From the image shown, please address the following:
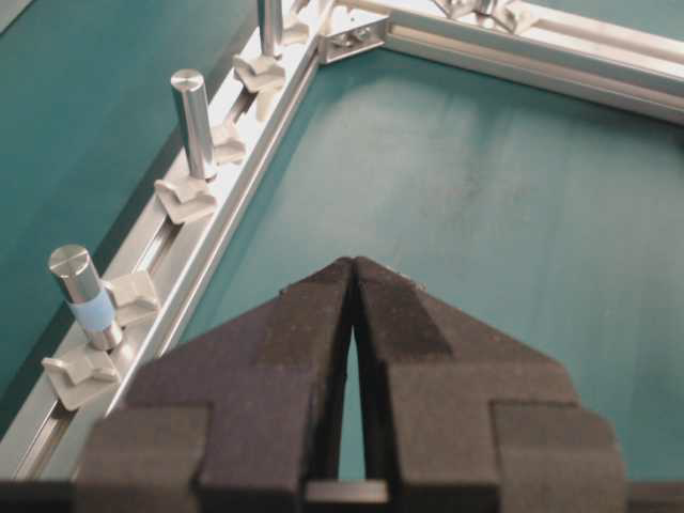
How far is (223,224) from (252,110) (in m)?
0.056

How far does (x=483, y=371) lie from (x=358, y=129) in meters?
0.276

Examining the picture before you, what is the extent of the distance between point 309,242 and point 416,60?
13.6 centimetres

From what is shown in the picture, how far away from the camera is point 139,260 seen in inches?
10.52

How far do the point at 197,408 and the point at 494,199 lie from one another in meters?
0.272

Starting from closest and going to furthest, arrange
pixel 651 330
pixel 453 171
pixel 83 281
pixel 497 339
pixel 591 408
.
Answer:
pixel 497 339 < pixel 83 281 < pixel 591 408 < pixel 651 330 < pixel 453 171

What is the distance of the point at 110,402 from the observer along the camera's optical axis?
0.236 metres

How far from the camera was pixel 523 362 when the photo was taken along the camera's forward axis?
0.083 meters

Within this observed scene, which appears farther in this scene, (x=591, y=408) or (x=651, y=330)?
(x=651, y=330)

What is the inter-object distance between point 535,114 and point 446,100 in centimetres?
4.8

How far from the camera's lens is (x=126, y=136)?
1.101 feet

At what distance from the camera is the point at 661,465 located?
0.853ft

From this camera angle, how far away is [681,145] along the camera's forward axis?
1.159 feet

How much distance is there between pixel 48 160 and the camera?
32.5cm

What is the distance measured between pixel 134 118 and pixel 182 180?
78 millimetres

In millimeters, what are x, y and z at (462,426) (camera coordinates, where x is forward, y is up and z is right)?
(72, -19, 14)

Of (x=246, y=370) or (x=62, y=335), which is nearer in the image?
(x=246, y=370)

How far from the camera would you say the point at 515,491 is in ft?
0.216

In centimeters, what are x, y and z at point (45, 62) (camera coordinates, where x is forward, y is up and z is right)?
(36.0, 10.1, -15.1)

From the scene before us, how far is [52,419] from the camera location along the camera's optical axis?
0.238m

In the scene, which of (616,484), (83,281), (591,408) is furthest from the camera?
(591,408)

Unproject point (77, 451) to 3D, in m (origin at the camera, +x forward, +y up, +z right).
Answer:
(0.226, -0.067, -0.084)
